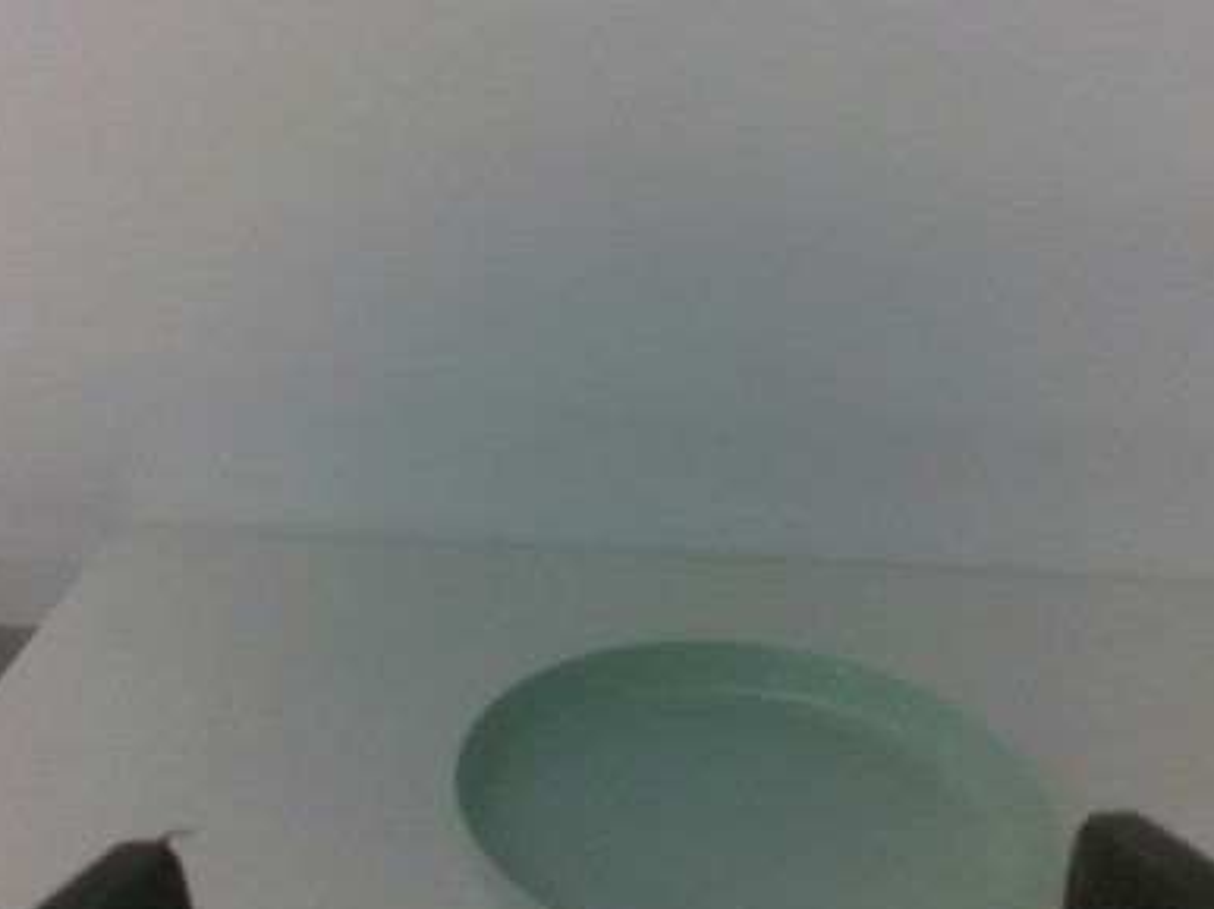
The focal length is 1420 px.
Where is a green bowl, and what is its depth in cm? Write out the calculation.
Location: (759, 825)
Edge pixels: (470, 831), (1058, 831)
Span in the image = 1058 - 470 = 588 px
Physical span ≈ 18.9 cm
Distance = focal length · physical span / span in the image = 1420 · 18.9 / 588 = 45.6 cm
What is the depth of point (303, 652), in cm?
55.8
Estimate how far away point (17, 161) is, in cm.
58.7
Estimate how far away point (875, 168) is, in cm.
58.4
